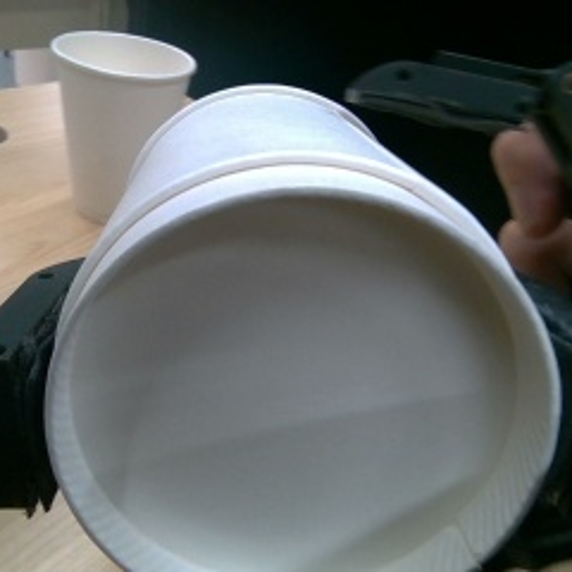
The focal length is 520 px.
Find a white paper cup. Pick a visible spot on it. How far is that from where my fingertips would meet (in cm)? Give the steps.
Where the fingertips would meet: pixel (265, 320), depth: about 11.4 cm
White paper cup: pixel (303, 384), depth: about 7.3 cm
Forward = object depth - fingertip depth = 7.3 - 11.4 = -4.1 cm
Right of the fingertips: about 0.2 cm
Down from the fingertips: about 0.6 cm
Distance = sqrt(forward^2 + right^2 + down^2) = sqrt((-4.1)^2 + 0.2^2 + 0.6^2) = 4.1 cm
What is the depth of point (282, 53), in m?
1.241
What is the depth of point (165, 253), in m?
0.067
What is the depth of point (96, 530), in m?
0.076
